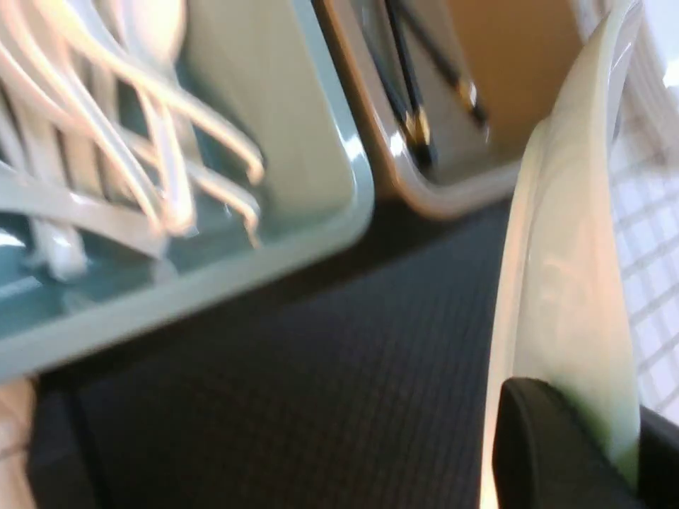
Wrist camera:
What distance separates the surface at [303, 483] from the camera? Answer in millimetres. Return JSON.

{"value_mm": 372}

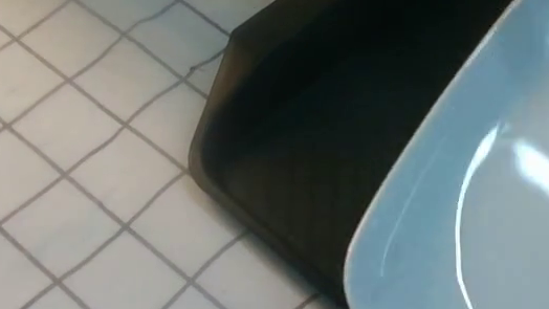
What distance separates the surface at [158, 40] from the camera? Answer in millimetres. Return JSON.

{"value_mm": 543}

